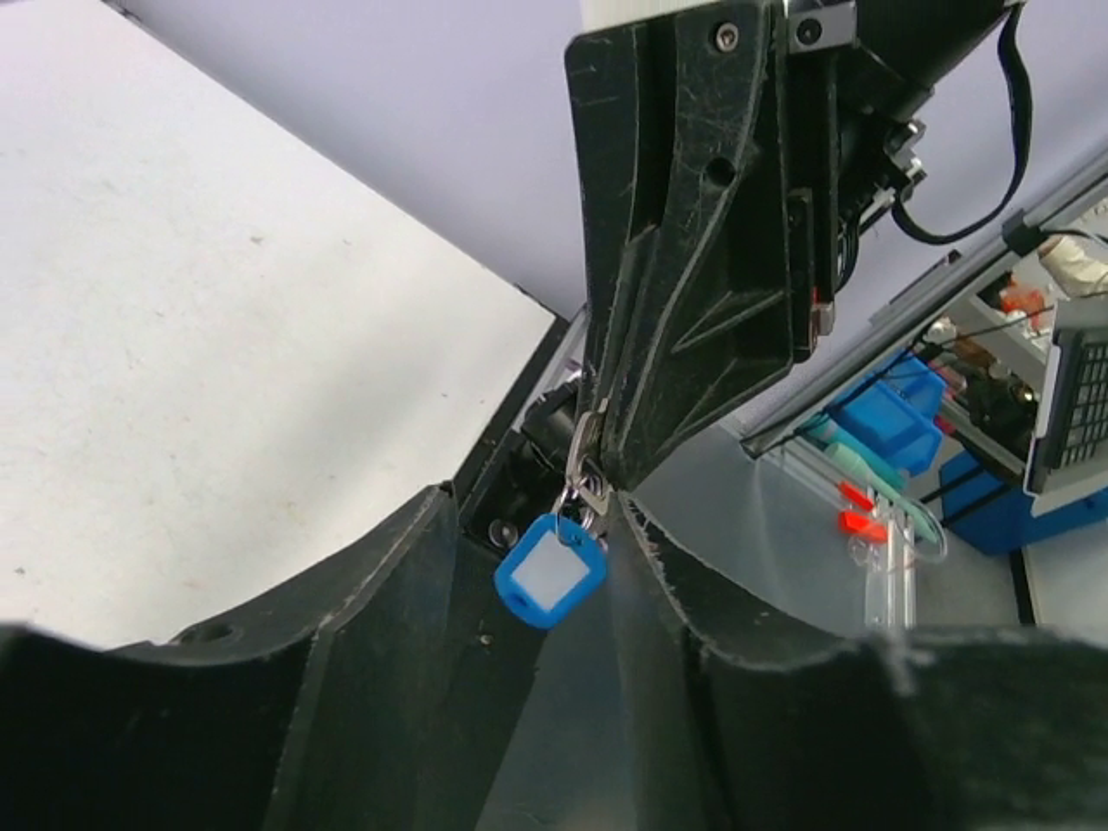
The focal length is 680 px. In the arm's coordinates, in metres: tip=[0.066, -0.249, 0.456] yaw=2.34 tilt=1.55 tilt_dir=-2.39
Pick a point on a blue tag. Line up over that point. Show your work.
Blue tag: pixel (551, 573)
Going straight down, the gripper lands at: (243, 796)
Error right in the picture ≈ 0.017 m
Error up in the picture ≈ -0.004 m
Picture right, in the arm's axes = (cos(yaw), sin(yaw)) = (cos(2.34), sin(2.34)) = (-0.696, 0.718)
Picture up, in the arm's axes = (-sin(yaw), cos(yaw)) = (-0.718, -0.696)
Move = error right * picture right + error up * picture up = 0.017 * (-0.696, 0.718) + (-0.004) * (-0.718, -0.696) = (-0.009, 0.015) m
New position = tip + move = (0.066, -0.249) + (-0.009, 0.015) = (0.057, -0.234) m
Length of the move = sqrt((-0.009)^2 + 0.015^2) = 0.017 m
Lined up to begin with (within 0.02 m)? 0.017 < 0.02, so yes
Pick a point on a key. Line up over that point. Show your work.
Key: pixel (579, 450)
Going straight down, the gripper lands at: (243, 796)
Error right in the picture ≈ 0.013 m
Error up in the picture ≈ 0.018 m
Picture right, in the arm's axes = (cos(yaw), sin(yaw)) = (cos(2.34), sin(2.34)) = (-0.696, 0.718)
Picture up, in the arm's axes = (-sin(yaw), cos(yaw)) = (-0.718, -0.696)
Move = error right * picture right + error up * picture up = 0.013 * (-0.696, 0.718) + 0.018 * (-0.718, -0.696) = (-0.022, -0.003) m
New position = tip + move = (0.066, -0.249) + (-0.022, -0.003) = (0.044, -0.252) m
Length of the move = sqrt((-0.022)^2 + (-0.003)^2) = 0.022 m
Lined up to begin with (within 0.02 m)? 0.022 >= 0.02, so no
